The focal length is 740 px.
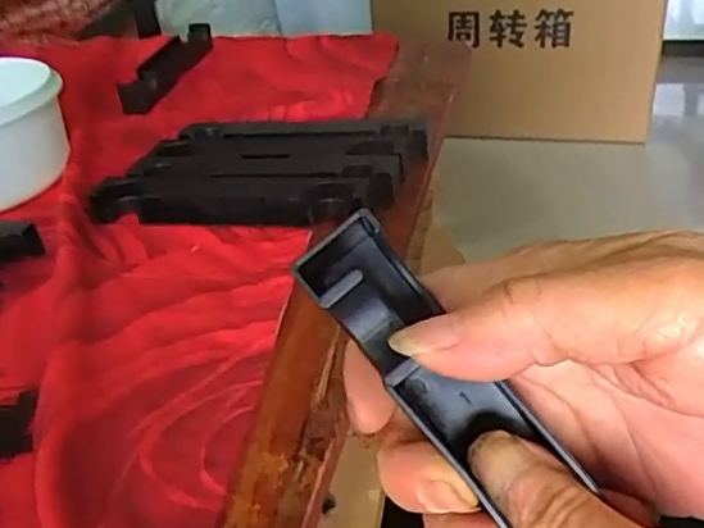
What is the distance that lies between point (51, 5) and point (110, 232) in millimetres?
666

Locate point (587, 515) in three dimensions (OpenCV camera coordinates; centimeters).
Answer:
(5.1, 5.5, 16.1)

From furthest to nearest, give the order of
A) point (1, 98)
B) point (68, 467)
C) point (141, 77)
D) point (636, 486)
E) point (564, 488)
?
1. point (141, 77)
2. point (1, 98)
3. point (68, 467)
4. point (636, 486)
5. point (564, 488)

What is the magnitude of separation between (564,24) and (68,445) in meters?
1.397

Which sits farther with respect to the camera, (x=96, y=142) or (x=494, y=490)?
(x=96, y=142)

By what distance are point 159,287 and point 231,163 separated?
12.0cm

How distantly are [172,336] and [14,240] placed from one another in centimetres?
15.3

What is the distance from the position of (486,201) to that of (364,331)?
1.303 metres

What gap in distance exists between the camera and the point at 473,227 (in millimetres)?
1471

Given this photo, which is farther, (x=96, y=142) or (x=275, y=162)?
(x=96, y=142)

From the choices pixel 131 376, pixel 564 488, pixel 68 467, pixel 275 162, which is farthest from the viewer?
pixel 275 162

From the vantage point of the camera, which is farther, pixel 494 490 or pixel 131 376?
pixel 131 376

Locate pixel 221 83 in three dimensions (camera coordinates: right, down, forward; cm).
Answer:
(-12.6, -17.4, 71.4)

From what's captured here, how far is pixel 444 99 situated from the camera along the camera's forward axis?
2.174 feet

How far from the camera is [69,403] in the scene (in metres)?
0.360

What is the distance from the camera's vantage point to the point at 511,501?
17.6cm

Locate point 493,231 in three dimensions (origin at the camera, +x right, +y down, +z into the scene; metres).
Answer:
(0.284, -0.066, 1.490)

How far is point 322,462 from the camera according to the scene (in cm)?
32.8

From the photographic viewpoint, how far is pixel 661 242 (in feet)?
0.556

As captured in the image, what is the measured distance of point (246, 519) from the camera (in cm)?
30.9

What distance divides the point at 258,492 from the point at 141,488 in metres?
0.052

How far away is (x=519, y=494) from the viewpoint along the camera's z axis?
0.174 meters

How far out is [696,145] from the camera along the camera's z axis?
1535 millimetres
